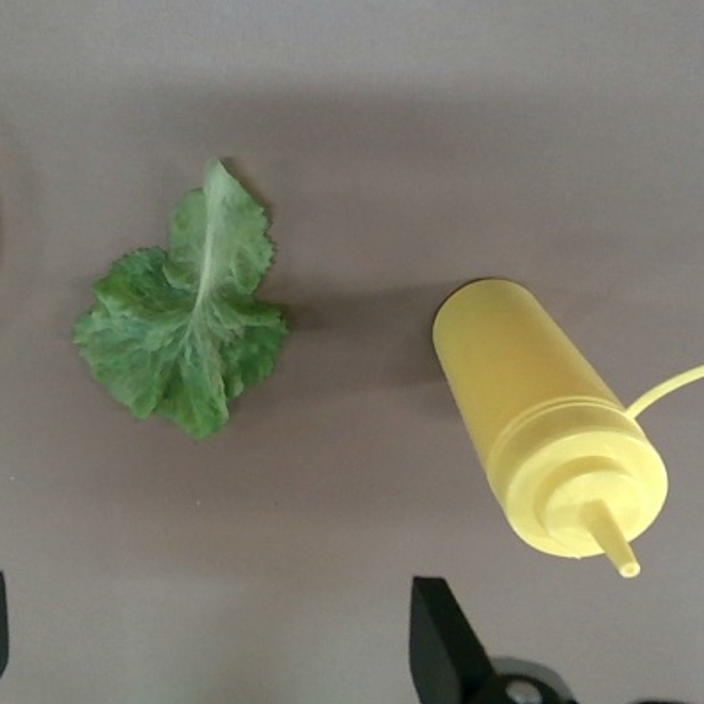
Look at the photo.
Query: If a visual-servo error is the leaf located at [176, 336]'s pixel position minus the yellow squeeze bottle located at [570, 463]'s, does the x part of that error point left or right?
[a] right
[b] left
Result: [b]
Query: Suppose both were swapped for identical balls at the same spots. Which ball would appear tinier, the leaf located at [176, 336] or the yellow squeeze bottle located at [570, 463]?
[a] the leaf
[b] the yellow squeeze bottle
Result: [a]
Query: Pulled directly away from the camera, would the leaf located at [176, 336] lead the way ahead of the yellow squeeze bottle located at [570, 463]?
[a] yes
[b] no
Result: [a]
Query: If a line-scan sensor read this frame column by column starting from the right edge, which would it capture first, the leaf located at [176, 336] or the yellow squeeze bottle located at [570, 463]?
[a] the leaf
[b] the yellow squeeze bottle
Result: [b]
Query: If a waterline drawn on the image rose steadily from its bottom edge, which of the leaf located at [176, 336] or the yellow squeeze bottle located at [570, 463] would it reach last?
[a] the yellow squeeze bottle
[b] the leaf
Result: [b]
